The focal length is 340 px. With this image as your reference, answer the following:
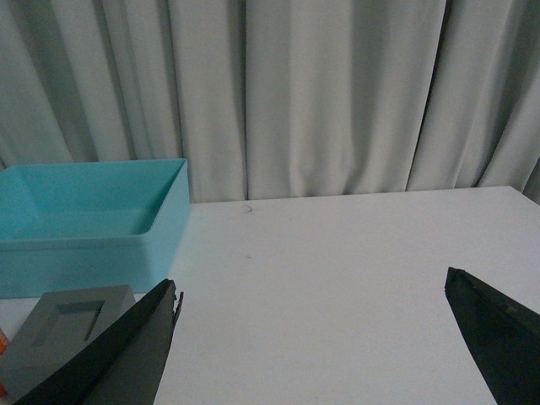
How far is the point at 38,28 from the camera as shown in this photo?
50.5 cm

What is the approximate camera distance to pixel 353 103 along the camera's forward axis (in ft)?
1.94

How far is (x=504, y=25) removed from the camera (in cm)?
51.7

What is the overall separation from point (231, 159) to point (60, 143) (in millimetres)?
298

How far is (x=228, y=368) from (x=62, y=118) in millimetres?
500

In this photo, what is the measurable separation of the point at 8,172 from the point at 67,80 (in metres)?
0.19

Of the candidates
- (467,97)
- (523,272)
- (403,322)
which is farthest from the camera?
(467,97)

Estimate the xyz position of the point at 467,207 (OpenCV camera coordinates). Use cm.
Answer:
(37.3, 0.3, 63.1)

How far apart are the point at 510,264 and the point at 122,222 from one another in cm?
63.9

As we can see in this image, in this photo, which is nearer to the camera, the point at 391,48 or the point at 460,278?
the point at 460,278

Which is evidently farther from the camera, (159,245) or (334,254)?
(334,254)

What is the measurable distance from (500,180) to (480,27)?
1.062 ft

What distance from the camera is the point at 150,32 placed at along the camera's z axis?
0.50 metres

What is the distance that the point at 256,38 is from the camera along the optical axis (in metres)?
0.51

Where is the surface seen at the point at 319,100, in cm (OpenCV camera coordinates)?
(8.5, -18.3, 58.0)

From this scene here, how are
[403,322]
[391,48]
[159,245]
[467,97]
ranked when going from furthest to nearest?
[467,97]
[391,48]
[159,245]
[403,322]

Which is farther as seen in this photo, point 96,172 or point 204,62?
point 96,172

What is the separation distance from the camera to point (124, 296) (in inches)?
13.69

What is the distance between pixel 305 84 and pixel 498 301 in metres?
0.53

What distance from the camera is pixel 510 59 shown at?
22.64 inches

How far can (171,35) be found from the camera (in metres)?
0.52

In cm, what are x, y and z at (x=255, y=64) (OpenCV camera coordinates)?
(-2.4, -22.5, 53.1)

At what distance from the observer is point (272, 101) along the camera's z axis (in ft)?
1.85
